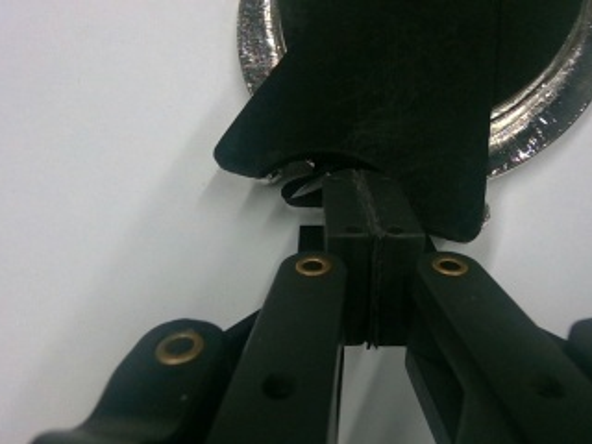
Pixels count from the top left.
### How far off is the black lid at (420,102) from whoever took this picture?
roughly 106 mm

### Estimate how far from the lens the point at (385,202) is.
roughly 91 mm

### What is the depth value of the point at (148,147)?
roughly 130 mm

